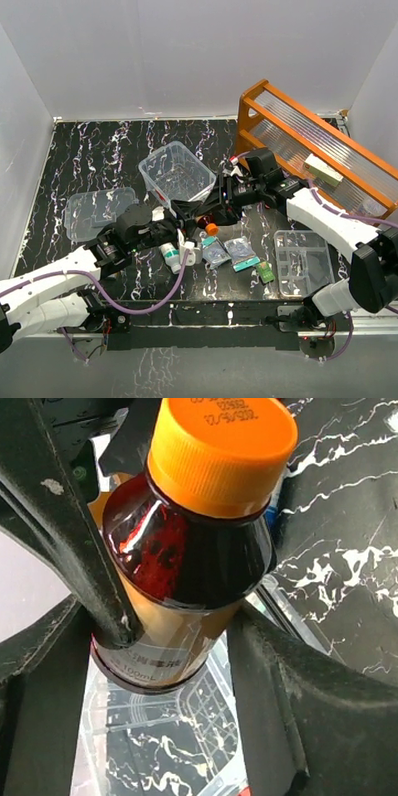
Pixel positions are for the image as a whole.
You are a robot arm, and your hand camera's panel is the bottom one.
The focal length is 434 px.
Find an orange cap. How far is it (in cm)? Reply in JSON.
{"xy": [223, 428], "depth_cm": 8.4}
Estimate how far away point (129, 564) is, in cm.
10.4
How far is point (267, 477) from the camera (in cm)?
8.5
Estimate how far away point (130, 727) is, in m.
0.59
